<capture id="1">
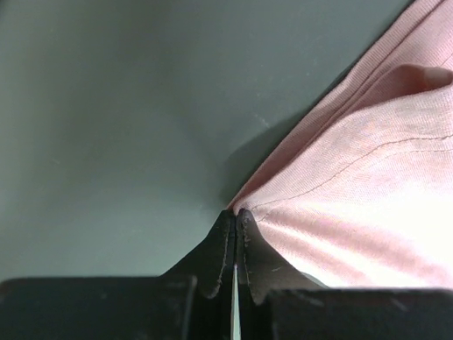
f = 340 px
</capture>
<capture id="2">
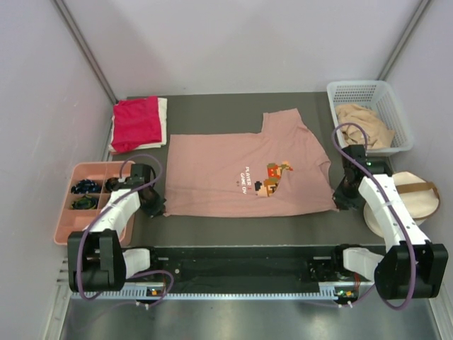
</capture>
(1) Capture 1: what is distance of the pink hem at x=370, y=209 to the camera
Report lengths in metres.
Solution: 0.153 metres
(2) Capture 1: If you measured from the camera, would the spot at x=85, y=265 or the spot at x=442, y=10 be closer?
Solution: the spot at x=442, y=10
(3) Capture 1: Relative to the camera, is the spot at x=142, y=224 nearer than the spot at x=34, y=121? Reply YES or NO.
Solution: NO
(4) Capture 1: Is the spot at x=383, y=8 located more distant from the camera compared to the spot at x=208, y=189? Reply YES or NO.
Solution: NO
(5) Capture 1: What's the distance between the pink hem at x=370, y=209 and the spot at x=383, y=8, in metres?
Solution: 0.083 metres
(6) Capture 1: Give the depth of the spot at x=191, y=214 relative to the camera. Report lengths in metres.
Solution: 0.156 metres
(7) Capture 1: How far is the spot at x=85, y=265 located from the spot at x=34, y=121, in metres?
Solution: 0.077 metres
